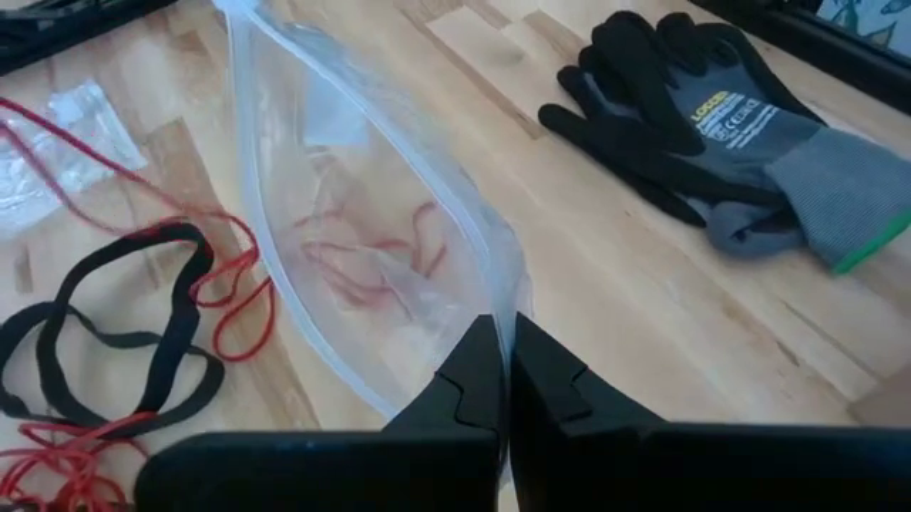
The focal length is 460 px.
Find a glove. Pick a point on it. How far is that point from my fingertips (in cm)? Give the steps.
Where the fingertips would meet: pixel (496, 334), depth ≈ 10.9 cm
Glove: pixel (701, 130), depth ≈ 29.4 cm
Ahead = object depth - fingertip depth = 29.4 - 10.9 = 18.5 cm
Right of the fingertips ≈ 14.9 cm
Down from the fingertips ≈ -9.9 cm
Straight-line distance = sqrt(ahead^2 + right^2 + down^2) = sqrt(18.5^2 + 14.9^2 + (-9.9)^2) = 25.7 cm
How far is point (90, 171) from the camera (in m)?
0.37
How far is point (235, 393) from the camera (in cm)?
25.5
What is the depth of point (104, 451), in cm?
24.7
